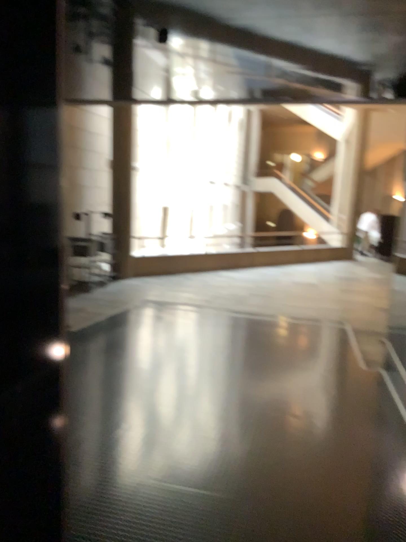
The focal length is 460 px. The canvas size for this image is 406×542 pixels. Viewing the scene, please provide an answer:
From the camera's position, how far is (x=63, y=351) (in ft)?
3.83

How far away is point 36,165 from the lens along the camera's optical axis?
1.03 metres

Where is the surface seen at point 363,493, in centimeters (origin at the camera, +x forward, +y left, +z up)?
(265, -92, -129)

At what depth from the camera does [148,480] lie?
2623 millimetres

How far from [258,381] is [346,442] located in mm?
1205

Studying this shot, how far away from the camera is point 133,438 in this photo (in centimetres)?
310

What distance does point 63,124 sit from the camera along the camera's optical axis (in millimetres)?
1104

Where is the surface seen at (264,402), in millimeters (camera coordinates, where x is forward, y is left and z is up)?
(3900, -515, -1130)

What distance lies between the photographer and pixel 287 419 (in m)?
3.59

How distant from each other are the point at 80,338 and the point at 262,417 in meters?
2.70

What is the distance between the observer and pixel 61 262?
1118mm

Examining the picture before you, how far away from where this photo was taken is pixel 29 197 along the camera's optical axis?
3.36 feet

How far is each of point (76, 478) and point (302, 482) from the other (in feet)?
4.28

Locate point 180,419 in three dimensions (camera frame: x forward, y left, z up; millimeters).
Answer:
(3502, 184, -1144)

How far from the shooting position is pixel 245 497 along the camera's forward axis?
2.52 meters
